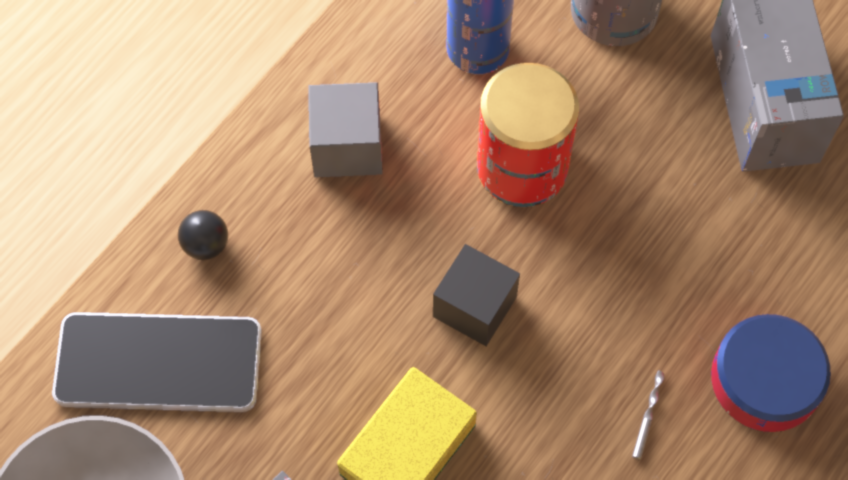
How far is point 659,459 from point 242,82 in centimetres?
100.7

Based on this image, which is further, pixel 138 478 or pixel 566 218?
pixel 566 218

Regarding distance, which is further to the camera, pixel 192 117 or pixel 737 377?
pixel 192 117

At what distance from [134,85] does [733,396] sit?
1.09 meters

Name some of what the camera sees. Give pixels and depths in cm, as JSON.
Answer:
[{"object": "sponge", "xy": [409, 433], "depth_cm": 114.3}]

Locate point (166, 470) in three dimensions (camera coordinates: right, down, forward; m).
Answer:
(-0.189, 0.169, 1.139)

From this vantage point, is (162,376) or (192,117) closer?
(162,376)

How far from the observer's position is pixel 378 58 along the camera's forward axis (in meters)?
1.31

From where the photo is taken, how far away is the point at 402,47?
1.31 meters

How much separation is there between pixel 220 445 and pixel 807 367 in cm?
44.4

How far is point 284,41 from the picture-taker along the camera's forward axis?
2.03m

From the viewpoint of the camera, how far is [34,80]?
6.596 feet

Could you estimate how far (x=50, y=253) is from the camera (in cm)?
191.2

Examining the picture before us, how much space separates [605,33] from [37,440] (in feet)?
1.84

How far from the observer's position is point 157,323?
1203 mm

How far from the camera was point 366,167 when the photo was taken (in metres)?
1.25

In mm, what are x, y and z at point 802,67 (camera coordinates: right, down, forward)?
(295, -135, 1210)

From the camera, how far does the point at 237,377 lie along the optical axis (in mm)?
1185
